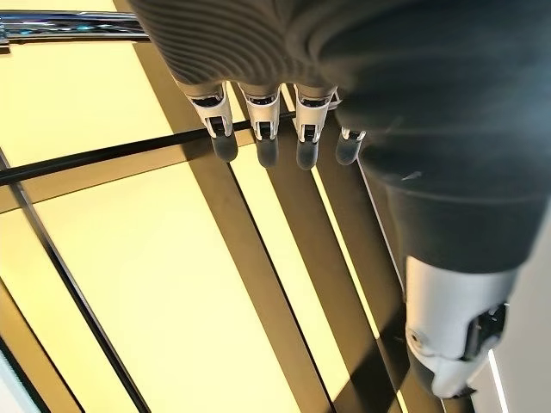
From the point at column 204, row 81, how far is the point at column 299, row 70? Report lengths in mm. Roughly is fine. Answer: 31mm
Find the distance between the point at column 430, row 273 and the camera. Report lengths in mm. Roughly is fine. Answer: 69mm
If I'm looking through this camera, how far away is the point at column 299, row 70? Report lengths in mm. Roughly is fine. Answer: 70mm
